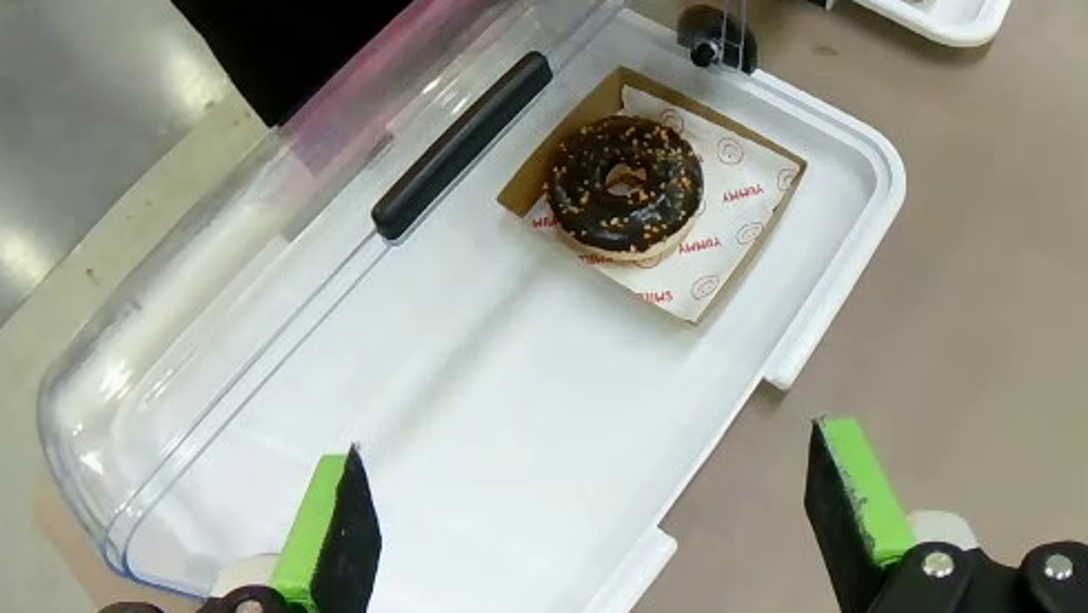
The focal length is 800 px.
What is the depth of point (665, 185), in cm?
47.5
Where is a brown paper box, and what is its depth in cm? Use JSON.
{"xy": [520, 192], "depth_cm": 48.2}
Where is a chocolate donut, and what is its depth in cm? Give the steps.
Location: (625, 176)
Opposite edges: (547, 187), (702, 187)
Span in pixels = 702 − 547 = 155 px
Actual span ≈ 9.3 cm
Depth = focal length × actual span / span in pixels = 800 × 9.3 / 155 = 48.0 cm
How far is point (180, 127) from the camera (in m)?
1.830
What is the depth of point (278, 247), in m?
0.295
